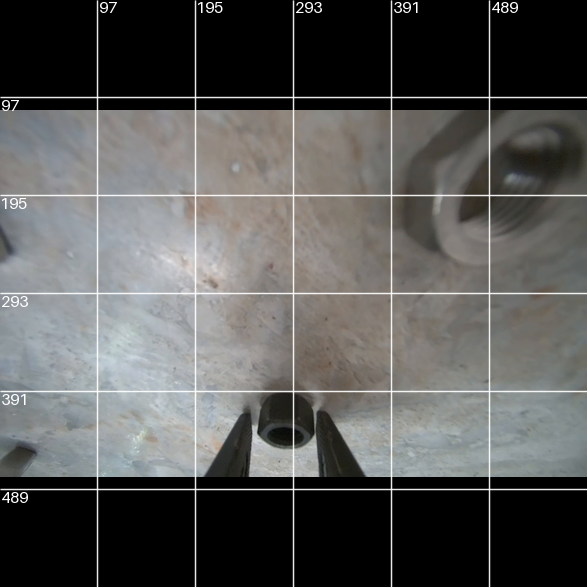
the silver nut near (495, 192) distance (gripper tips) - 10.0 centimetres
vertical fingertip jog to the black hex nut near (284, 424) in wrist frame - 1.2 centimetres up
